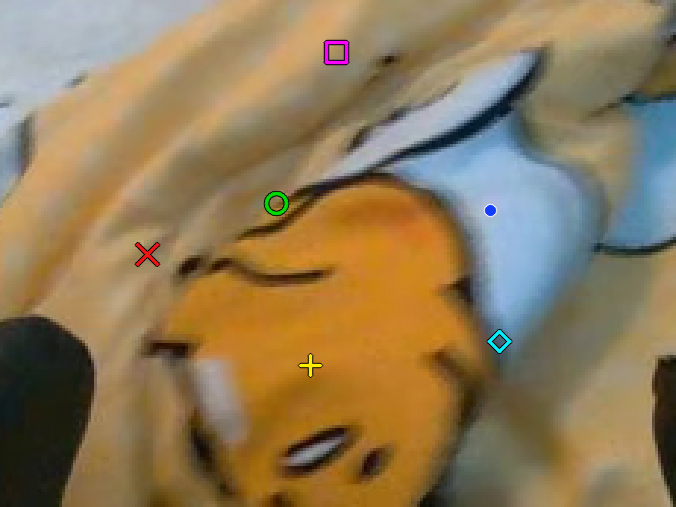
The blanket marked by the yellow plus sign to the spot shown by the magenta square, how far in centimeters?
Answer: Just about 16.1 cm.
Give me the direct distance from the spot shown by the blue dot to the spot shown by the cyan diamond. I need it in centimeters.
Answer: 5.7 cm or so.
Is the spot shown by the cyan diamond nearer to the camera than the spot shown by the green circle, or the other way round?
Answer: The spot shown by the cyan diamond.
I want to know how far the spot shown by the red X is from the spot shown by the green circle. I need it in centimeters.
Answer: I get 5.3 cm.
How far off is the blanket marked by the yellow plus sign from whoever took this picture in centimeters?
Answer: Roughly 28.6 cm from the viewpoint.
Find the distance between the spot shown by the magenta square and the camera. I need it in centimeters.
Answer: Maybe 39.3 cm.
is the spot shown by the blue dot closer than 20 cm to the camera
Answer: no
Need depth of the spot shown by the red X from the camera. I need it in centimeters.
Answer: 34.5 cm, roughly.
